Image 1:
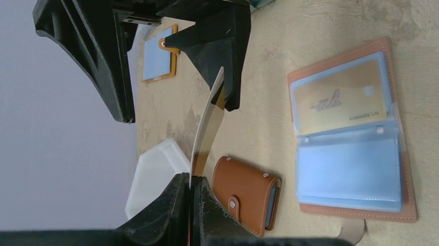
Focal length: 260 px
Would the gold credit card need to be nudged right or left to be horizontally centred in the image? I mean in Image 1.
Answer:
Left.
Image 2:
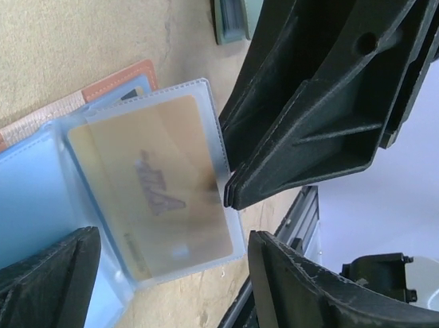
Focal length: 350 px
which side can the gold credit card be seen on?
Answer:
Left.
